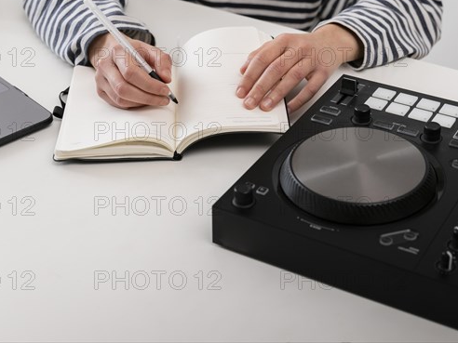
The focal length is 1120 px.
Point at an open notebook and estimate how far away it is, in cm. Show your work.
Location: (173, 120)
Opposite edges: (56, 144), (270, 38)
Size in the image = √((270 - 56)² + (144 - 38)²) = 239 px
Physical size ≈ 25.4 cm
Distance from the camera = focal length × physical size / size in the image = 1120 × 25.4 / 239 = 119.0 cm
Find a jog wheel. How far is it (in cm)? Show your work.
Location: (358, 176)
Opposite edges: (280, 172), (435, 181)
Size in the image = √((435 - 280)² + (181 - 172)²) = 155 px
Physical size ≈ 14.2 cm
Distance from the camera = focal length × physical size / size in the image = 1120 × 14.2 / 155 = 102.6 cm
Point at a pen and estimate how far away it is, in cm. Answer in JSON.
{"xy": [125, 43], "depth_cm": 124.8}
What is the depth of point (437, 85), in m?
1.272
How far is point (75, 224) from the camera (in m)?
1.092
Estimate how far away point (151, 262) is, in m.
1.046
